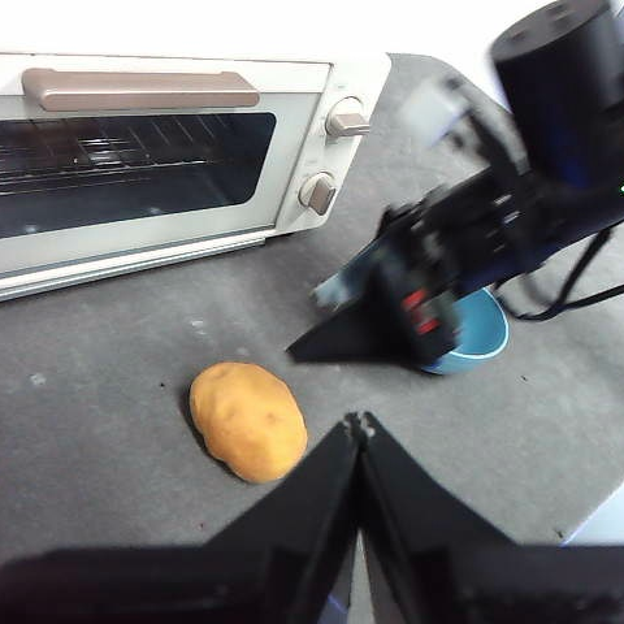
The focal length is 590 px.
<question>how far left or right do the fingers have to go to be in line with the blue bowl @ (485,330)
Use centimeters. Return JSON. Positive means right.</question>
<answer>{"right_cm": 12}</answer>
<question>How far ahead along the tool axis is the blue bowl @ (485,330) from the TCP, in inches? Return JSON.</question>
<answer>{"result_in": 16}</answer>
